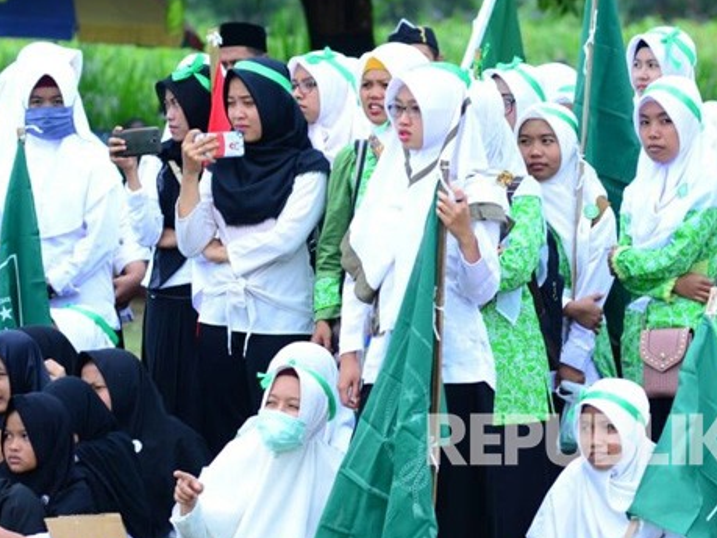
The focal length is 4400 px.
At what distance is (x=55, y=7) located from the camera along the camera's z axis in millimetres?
30270

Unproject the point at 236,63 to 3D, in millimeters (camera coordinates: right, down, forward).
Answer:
(-406, -684, 14638)

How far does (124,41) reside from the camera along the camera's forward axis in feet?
99.7

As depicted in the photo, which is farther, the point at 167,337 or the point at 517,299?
the point at 167,337

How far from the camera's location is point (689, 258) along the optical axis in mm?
14077

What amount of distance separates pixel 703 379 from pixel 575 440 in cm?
138

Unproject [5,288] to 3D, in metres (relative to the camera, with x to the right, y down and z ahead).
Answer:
(-1.27, 0.07, 15.85)

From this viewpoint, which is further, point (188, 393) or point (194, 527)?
point (188, 393)

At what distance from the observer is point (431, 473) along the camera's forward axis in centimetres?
1237

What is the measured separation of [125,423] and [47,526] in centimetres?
141

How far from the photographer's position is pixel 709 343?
1296 centimetres

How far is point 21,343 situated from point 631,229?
202cm

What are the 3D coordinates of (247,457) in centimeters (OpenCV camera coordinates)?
(-34, 57, 1343)

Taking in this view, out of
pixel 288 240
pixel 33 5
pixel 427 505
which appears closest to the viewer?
pixel 427 505

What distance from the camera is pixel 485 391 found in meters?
12.8

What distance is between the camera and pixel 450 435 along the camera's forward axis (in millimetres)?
12581

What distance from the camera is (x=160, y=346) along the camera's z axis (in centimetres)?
1615

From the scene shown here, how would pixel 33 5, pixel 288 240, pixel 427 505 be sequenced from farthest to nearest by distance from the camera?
pixel 33 5, pixel 288 240, pixel 427 505

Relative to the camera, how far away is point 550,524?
13.0 meters

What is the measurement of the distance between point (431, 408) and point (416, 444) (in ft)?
1.35

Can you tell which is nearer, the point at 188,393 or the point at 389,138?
the point at 389,138

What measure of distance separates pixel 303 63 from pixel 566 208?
1736mm

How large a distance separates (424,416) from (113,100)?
20.9 m
